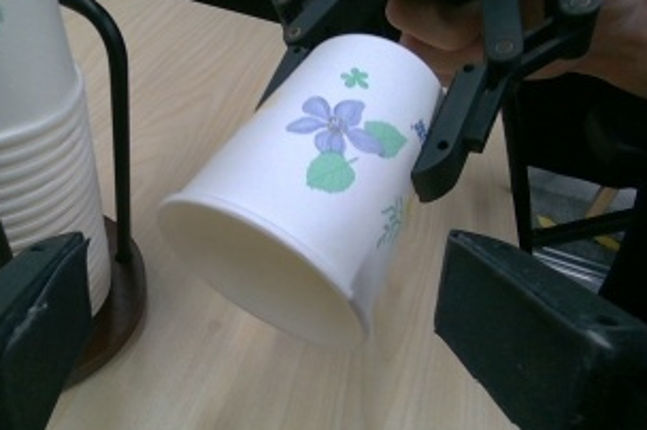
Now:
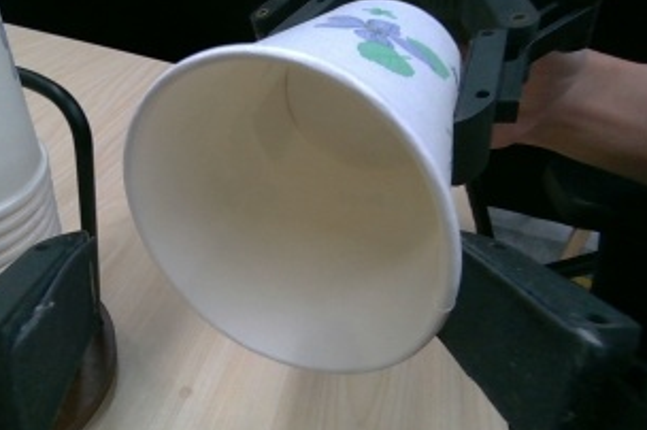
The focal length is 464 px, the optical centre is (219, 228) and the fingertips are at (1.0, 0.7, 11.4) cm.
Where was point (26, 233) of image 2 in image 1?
[64, 152]
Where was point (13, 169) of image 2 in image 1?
[51, 83]
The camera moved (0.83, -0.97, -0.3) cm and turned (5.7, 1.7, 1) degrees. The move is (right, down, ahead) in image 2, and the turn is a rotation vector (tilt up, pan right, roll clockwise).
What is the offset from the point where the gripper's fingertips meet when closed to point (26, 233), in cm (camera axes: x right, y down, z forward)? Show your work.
Same point in image 1: (64, 152)
Lens distortion: small
Corrected for the turn = (64, 152) rotated by (-5.7, -1.7, -1) degrees = (49, 201)
Shift in y = 201 - 233 = -32 px
Pixels from centre = 201 - 228 = -27 px
Depth = (focal length * move down - pixels from centre * move ahead) / shift = (464 * (-0.97) - (-27) * (-0.3)) / (-32) = (-450.08 - 8.1) / (-32) = -458.18 / (-32) = 14.3 cm
Right of the camera = (x - centre x) * depth / focal length = (26 - 219) * 14.3 / 464 = -5.9 cm
Down from the camera = (y - centre y) * depth / focal length = (233 - 228) * 14.3 / 464 = 0.2 cm
Offset = (right, down, depth) - fingertips = (-5.9, 0.2, 14.3) - (1.0, 0.7, 11.4) = (-6.9, -0.5, 2.9) cm
Between the fingers? no
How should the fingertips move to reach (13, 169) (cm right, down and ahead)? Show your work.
Same point in image 1: (51, 83)
Lens distortion: small
Corrected for the turn = (51, 83) rotated by (-5.7, -1.7, -1) degrees = (38, 134)
Shift in y = 134 - 169 = -35 px
Pixels from centre = 134 - 228 = -94 px
Depth = (focal length * move down - pixels from centre * move ahead) / shift = (464 * (-0.97) - (-94) * (-0.3)) / (-35) = (-450.08 - 28.2) / (-35) = -478.28 / (-35) = 13.7 cm
Right of the camera = (x - centre x) * depth / focal length = (13 - 219) * 13.7 / 464 = -6.1 cm
Down from the camera = (y - centre y) * depth / focal length = (169 - 228) * 13.7 / 464 = -1.7 cm
Offset = (right, down, depth) - fingertips = (-6.1, -1.7, 13.7) - (1.0, 0.7, 11.4) = (-7.1, -2.4, 2.3) cm
Between the fingers? no
